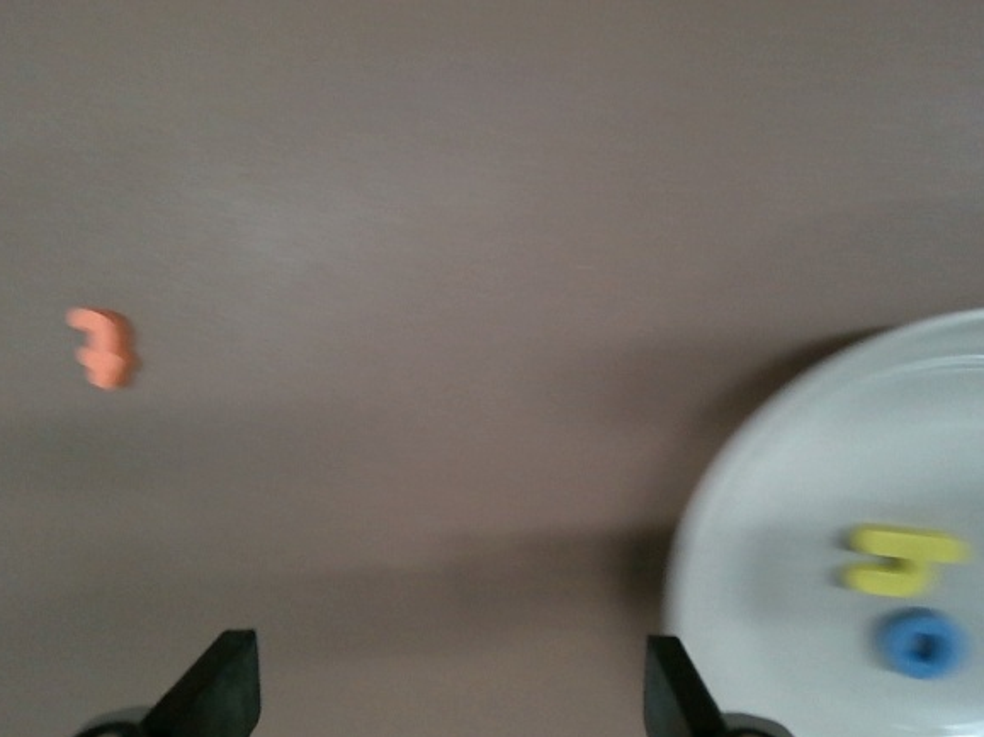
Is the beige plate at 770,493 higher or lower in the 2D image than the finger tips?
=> The beige plate at 770,493 is higher in the 2D image.
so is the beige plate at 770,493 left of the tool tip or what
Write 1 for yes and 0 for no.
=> 0
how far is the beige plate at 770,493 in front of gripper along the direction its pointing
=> 6.7 cm or so.
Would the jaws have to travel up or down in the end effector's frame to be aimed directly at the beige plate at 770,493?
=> It's up in the gripper's frame.
